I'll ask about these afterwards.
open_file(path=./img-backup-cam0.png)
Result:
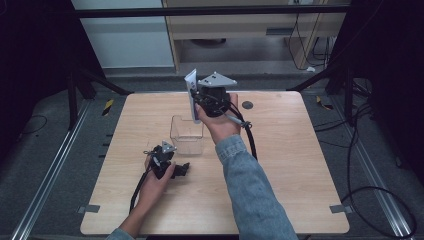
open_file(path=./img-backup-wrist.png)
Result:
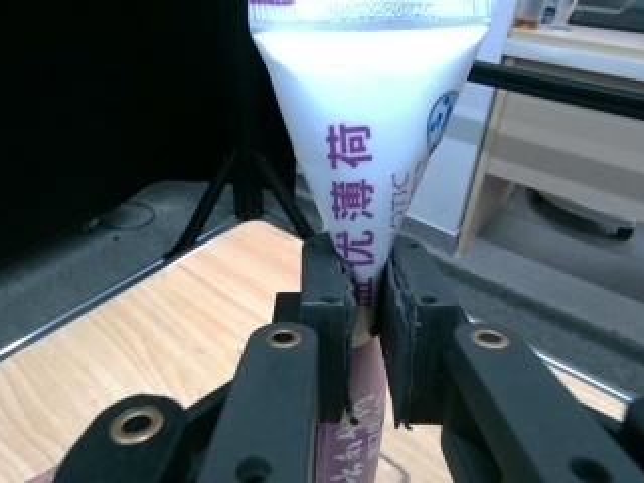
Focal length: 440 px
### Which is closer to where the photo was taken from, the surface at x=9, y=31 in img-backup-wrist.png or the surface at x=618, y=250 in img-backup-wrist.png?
the surface at x=9, y=31 in img-backup-wrist.png

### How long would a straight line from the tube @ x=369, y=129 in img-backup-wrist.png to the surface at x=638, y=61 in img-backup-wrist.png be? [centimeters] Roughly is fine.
118 cm

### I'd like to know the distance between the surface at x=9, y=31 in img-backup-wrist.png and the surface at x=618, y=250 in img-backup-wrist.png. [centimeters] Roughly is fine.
200 cm

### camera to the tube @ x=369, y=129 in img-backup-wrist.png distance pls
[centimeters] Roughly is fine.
7 cm

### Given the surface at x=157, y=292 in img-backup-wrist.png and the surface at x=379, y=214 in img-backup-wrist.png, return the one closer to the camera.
the surface at x=379, y=214 in img-backup-wrist.png

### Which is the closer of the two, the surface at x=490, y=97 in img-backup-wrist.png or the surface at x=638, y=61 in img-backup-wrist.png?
the surface at x=638, y=61 in img-backup-wrist.png

